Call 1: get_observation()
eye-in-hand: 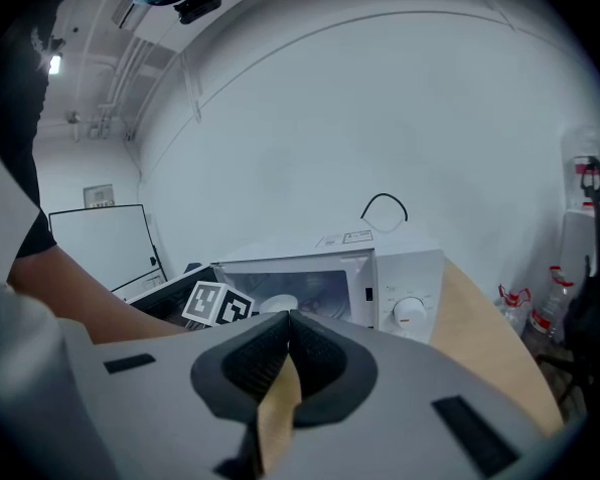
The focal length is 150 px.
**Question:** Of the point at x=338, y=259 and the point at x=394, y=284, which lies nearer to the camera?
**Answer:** The point at x=394, y=284

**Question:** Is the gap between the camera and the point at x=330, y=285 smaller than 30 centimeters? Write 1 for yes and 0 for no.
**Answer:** 0

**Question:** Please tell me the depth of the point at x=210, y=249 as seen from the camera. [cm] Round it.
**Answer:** 114 centimeters

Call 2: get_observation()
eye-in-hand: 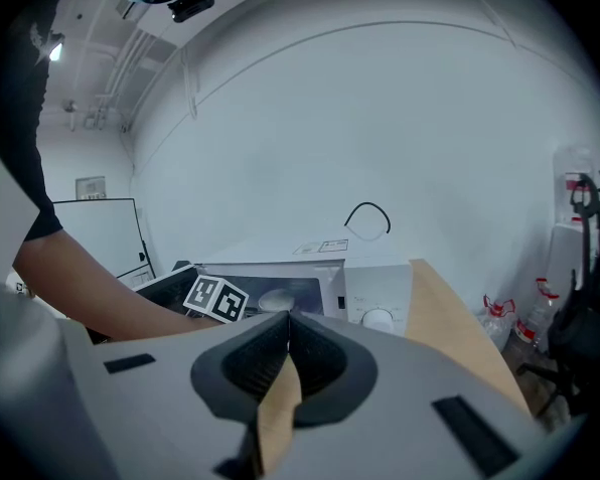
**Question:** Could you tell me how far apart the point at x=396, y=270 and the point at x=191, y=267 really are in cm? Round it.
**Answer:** 38 centimeters

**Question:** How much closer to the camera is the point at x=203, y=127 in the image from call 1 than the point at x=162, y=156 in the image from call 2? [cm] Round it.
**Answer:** 20 centimeters

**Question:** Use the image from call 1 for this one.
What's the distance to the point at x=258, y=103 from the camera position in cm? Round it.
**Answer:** 67 centimeters

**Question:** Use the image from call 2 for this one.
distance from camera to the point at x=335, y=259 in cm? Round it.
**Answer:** 20 centimeters

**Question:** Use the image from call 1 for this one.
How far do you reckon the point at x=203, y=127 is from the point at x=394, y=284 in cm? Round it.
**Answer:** 139 centimeters

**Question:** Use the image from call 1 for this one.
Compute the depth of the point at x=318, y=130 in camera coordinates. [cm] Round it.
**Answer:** 63 centimeters

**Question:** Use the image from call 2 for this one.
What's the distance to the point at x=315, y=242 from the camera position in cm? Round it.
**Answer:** 30 centimeters

